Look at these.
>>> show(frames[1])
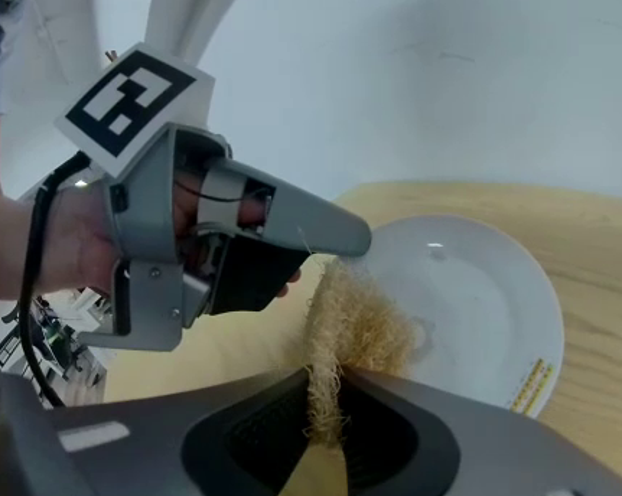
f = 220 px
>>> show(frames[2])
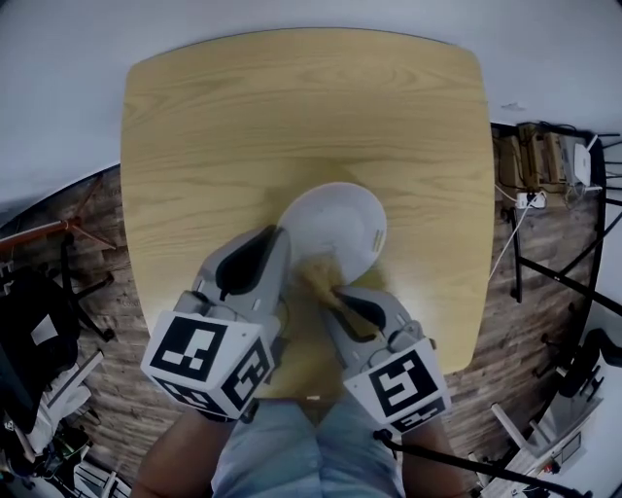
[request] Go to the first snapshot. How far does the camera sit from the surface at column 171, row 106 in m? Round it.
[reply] Approx. 0.08 m.
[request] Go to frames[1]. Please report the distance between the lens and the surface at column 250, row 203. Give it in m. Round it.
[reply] Approx. 0.11 m.
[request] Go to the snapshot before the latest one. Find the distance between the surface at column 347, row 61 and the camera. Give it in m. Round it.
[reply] Approx. 0.33 m.
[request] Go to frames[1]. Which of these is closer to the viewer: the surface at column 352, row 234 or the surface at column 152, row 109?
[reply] The surface at column 152, row 109.
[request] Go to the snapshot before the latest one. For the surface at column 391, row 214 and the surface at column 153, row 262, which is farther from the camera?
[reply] The surface at column 391, row 214.
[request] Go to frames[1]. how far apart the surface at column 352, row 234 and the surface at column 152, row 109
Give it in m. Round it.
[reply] Approx. 0.12 m.
